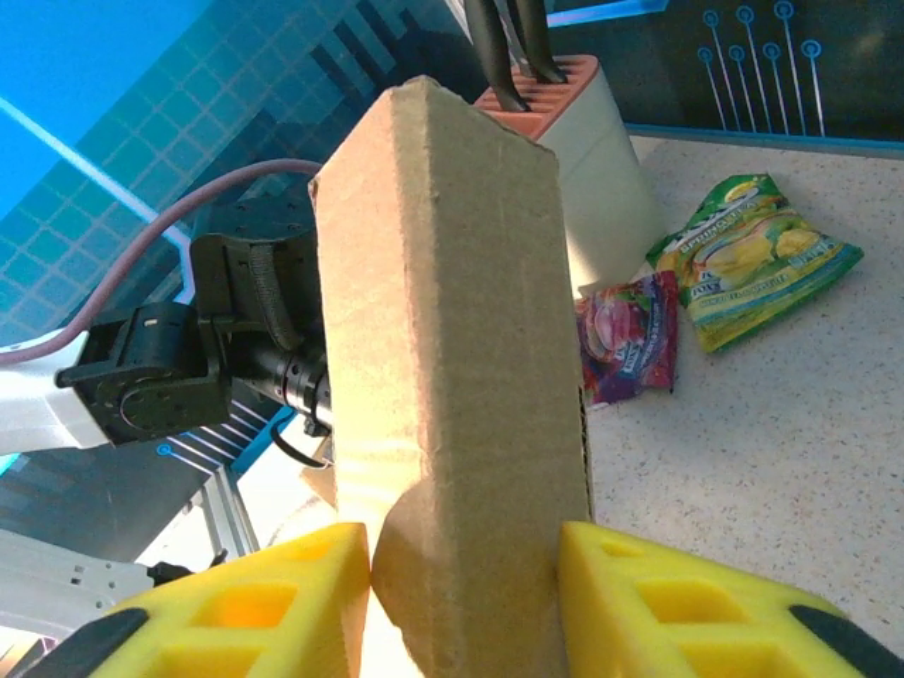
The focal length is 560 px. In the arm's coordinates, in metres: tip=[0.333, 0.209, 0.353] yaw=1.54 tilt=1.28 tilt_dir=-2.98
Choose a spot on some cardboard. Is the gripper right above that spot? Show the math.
Cardboard: at (449, 314)
Where the gripper would land: (462, 550)
Error right in the image ~ 0.015 m (as if seen from straight overhead; perspective puts the point's pixel left of the landing spot)
Error up in the image ~ 0.024 m
Image right, in the arm's axes = (cos(yaw), sin(yaw)) = (cos(1.54), sin(1.54)) = (0.031, 1.000)
Image up, in the arm's axes = (-sin(yaw), cos(yaw)) = (-1.000, 0.031)
Move = error right * image right + error up * image up = 0.015 * (0.031, 1.000) + 0.024 * (-1.000, 0.031) = (-0.024, 0.016) m
New position = tip + move = (0.333, 0.209) + (-0.024, 0.016) = (0.309, 0.225) m
Length of the move = sqrt((-0.024)**2 + 0.016**2) = 0.029 m
Lined up (within 0.02 m)? 0.029 >= 0.02, so no
